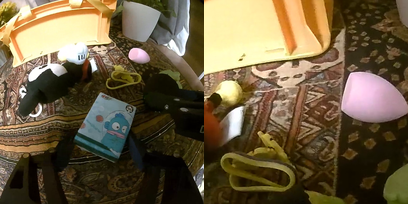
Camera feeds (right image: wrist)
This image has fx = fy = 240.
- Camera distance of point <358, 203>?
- around 14.0 cm
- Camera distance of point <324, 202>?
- around 9.5 cm
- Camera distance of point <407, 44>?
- around 26.1 cm
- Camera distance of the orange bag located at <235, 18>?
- around 24.0 cm
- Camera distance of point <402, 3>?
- around 27.6 cm
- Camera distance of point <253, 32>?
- around 25.4 cm
